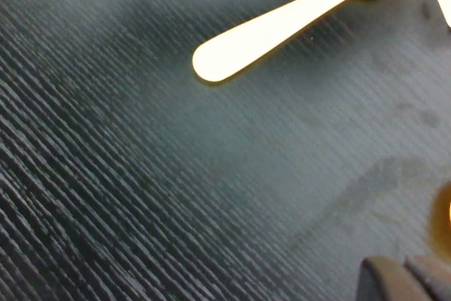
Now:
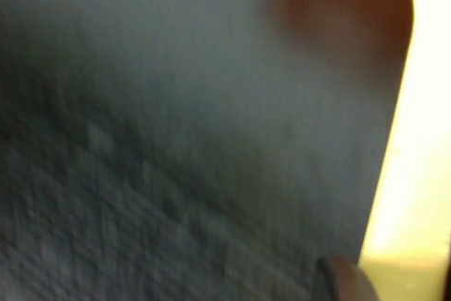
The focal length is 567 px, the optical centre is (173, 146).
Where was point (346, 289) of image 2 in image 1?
on the gripper
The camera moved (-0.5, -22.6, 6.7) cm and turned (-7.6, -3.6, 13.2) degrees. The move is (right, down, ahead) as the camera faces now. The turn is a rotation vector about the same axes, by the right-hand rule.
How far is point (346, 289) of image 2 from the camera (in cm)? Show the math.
Match in image 1: it moves with the camera, so can't triangulate
Estimated depth ≈ 9.9 cm
